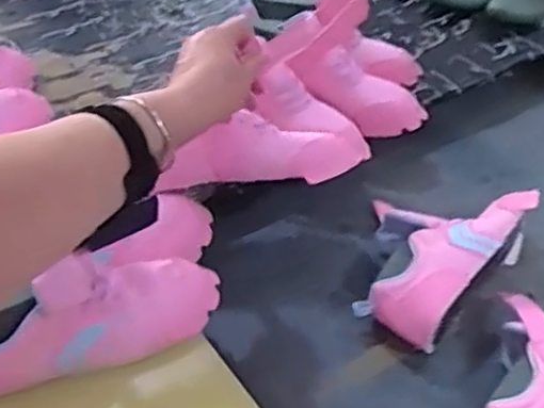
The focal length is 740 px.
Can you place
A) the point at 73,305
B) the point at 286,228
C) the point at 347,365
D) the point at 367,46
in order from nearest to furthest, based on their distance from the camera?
the point at 73,305, the point at 347,365, the point at 286,228, the point at 367,46

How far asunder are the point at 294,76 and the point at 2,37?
0.436 meters

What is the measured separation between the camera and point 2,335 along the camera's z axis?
0.588m

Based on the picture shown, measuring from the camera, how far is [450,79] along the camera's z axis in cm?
105.0

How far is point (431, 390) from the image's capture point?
2.352 ft

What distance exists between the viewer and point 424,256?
0.743 meters

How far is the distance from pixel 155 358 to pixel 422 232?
0.315 metres

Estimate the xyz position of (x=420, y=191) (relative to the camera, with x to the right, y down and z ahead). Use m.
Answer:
(0.187, -0.016, 0.930)

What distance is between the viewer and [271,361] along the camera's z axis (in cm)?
72.9

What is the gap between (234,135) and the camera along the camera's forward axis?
0.740 m

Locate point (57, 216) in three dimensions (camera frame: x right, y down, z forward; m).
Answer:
(-0.142, 0.008, 0.482)

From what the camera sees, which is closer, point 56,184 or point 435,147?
point 56,184

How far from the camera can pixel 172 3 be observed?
3.718ft

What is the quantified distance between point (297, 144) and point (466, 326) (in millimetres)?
262

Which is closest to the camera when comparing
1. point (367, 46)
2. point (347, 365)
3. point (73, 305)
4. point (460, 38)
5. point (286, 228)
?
point (73, 305)

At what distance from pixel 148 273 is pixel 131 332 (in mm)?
59

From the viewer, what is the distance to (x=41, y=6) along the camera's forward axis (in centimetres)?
109.7

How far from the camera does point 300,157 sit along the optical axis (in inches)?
29.59

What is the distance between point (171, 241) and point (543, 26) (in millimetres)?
755

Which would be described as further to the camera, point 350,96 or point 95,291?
point 350,96

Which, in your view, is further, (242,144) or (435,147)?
(435,147)

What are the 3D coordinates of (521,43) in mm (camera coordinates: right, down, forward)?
(368, -238, 1100)

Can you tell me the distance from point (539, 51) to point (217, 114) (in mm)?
666
